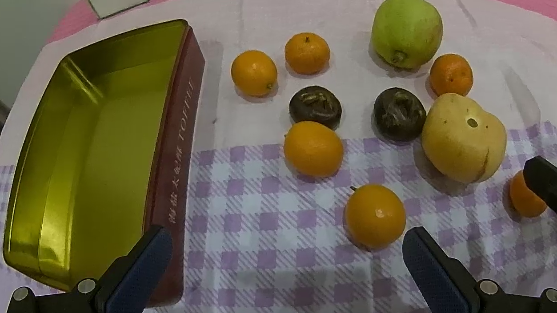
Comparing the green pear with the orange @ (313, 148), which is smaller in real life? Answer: orange
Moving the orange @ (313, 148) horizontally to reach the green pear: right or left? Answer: right
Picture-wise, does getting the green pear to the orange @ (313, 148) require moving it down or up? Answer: down
